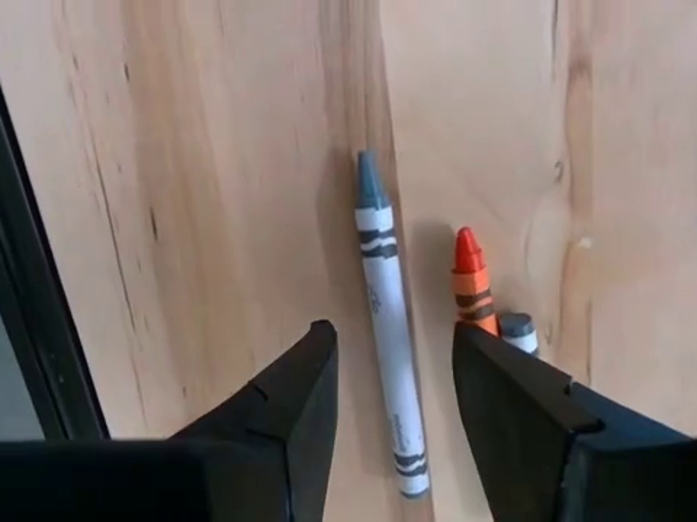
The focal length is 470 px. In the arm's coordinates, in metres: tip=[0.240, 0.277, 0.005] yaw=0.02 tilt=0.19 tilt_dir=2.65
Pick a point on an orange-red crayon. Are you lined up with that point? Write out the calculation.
Orange-red crayon: at (469, 273)
Where the gripper would land: (405, 330)
Offset right in the picture ~ 0.014 m
Offset up in the picture ~ 0.016 m
Picture right, in the arm's axes = (cos(yaw), sin(yaw)) = (cos(0.02), sin(0.02)) = (1.000, 0.020)
Picture up, in the arm's axes = (-sin(yaw), cos(yaw)) = (-0.020, 1.000)
Move = offset right * picture right + offset up * picture up = 0.014 * (1.000, 0.020) + 0.016 * (-0.020, 1.000) = (0.014, 0.016) m
New position = tip + move = (0.240, 0.277) + (0.014, 0.016) = (0.254, 0.293) m
Distance to move = sqrt(0.014**2 + 0.016**2) = 0.021 m
Lined up (within 0.02 m)? 0.021 >= 0.02, so no
